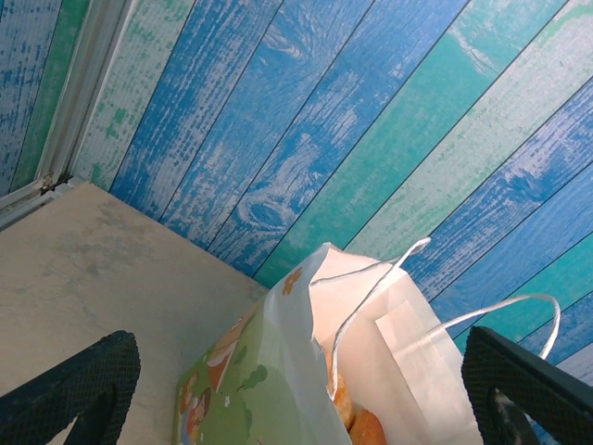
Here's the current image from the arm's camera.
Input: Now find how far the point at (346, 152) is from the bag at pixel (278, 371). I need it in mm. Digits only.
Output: 363
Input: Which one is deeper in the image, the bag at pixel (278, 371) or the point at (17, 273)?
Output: point at (17, 273)
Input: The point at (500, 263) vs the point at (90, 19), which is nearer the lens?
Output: point at (90, 19)
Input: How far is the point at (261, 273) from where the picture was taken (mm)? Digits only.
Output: 655
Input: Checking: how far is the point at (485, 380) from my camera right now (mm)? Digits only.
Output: 84
